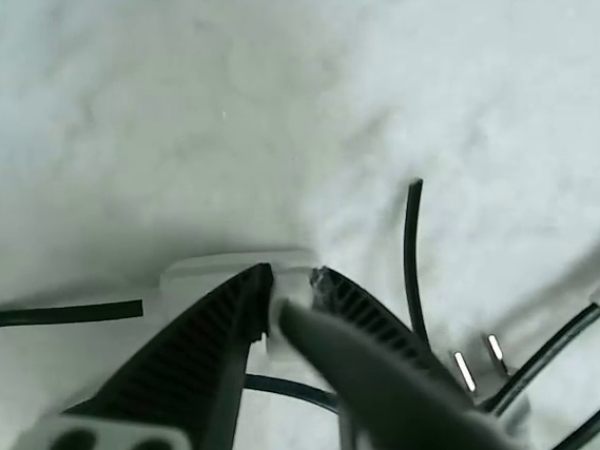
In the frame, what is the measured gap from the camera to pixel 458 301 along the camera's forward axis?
141mm

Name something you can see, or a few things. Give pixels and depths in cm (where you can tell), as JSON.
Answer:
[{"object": "black cable", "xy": [63, 312]}, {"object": "loose two-prong plug", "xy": [479, 355], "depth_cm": 14.4}]

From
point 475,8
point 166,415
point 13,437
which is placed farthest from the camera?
point 13,437

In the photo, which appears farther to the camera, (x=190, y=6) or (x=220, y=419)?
(x=190, y=6)

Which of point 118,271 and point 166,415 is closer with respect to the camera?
point 166,415

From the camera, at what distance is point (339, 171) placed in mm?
135

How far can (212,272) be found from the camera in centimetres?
14.1

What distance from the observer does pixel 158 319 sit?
14.6 centimetres

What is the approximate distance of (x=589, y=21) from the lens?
125 mm

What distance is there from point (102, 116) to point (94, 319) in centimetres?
6.0

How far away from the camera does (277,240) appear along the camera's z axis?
14.0 cm

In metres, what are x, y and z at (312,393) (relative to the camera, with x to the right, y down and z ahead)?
(0.004, 0.053, 0.149)

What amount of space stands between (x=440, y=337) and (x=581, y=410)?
0.051 m

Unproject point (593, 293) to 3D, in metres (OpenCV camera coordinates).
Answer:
(0.087, 0.020, 0.139)

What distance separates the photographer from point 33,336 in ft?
0.485

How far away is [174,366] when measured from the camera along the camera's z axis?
0.093 m

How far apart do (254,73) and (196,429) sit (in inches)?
3.58

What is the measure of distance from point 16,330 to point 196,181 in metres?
0.073
